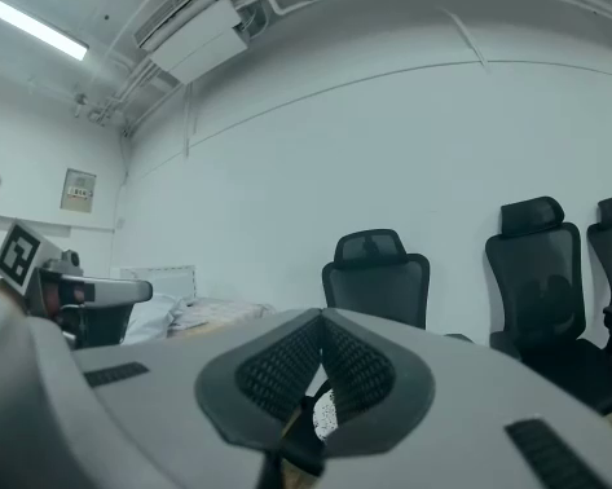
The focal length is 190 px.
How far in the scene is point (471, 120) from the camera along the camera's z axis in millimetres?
734

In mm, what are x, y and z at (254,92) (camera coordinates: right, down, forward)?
(-486, -1304, 1391)

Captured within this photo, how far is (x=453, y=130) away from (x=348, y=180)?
0.678 m

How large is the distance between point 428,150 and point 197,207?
70.52 inches

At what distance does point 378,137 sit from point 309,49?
1.114 m

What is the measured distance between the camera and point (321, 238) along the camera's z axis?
1.109 meters

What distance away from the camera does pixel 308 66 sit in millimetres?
1174

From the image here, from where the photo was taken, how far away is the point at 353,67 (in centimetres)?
102.0

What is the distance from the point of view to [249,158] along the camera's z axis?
1.360 m

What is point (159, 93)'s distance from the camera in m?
1.918

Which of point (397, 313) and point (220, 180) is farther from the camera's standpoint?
point (220, 180)

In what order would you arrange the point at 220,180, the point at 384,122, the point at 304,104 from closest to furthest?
the point at 384,122 < the point at 304,104 < the point at 220,180

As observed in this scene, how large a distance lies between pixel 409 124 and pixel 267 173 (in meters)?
0.964

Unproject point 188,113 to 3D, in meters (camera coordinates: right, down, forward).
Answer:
(-1.387, -1.438, 1.776)

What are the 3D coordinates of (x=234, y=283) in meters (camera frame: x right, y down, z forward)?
(-0.509, 0.287, 1.383)

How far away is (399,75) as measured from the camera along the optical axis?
89.2 centimetres

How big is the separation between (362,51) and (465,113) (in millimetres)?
887

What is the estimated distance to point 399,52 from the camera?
2.872 feet

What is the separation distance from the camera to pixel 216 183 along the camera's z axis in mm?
1500

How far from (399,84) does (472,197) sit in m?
0.833

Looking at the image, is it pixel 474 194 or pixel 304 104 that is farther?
pixel 304 104

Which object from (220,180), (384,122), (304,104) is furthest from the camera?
(220,180)
